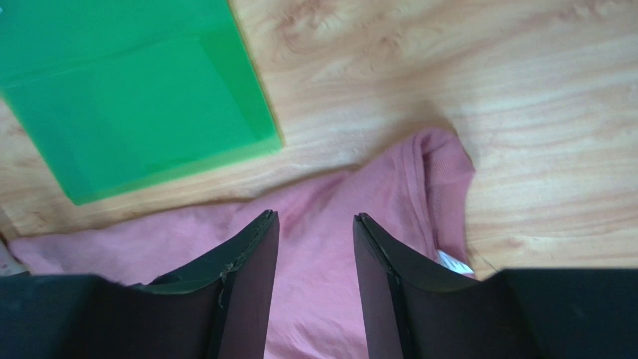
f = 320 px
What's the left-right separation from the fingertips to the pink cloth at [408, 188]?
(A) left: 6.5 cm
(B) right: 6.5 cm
B

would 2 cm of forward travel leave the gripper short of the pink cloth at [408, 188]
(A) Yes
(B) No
A

